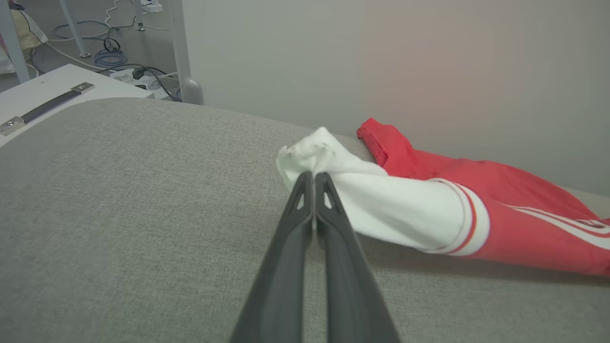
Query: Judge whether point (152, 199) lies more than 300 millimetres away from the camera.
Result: no
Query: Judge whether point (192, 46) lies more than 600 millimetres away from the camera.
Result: no
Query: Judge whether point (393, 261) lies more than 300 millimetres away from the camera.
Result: no
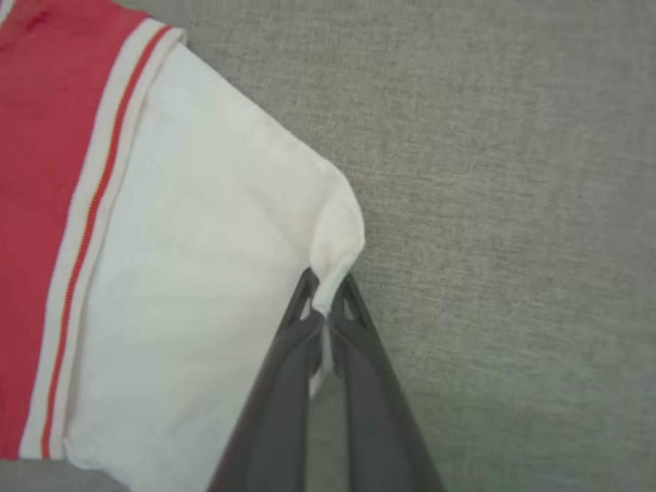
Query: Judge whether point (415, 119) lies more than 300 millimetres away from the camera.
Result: no
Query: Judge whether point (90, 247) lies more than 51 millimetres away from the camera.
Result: yes
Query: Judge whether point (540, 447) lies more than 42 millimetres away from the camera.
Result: yes
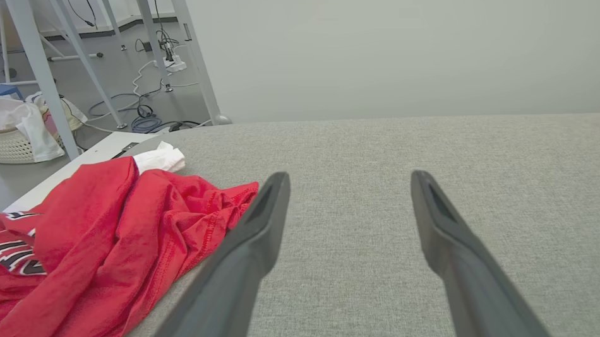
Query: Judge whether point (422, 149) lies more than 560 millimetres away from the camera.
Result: no
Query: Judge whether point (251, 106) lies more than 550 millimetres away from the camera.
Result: yes
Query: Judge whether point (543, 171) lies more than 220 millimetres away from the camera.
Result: yes
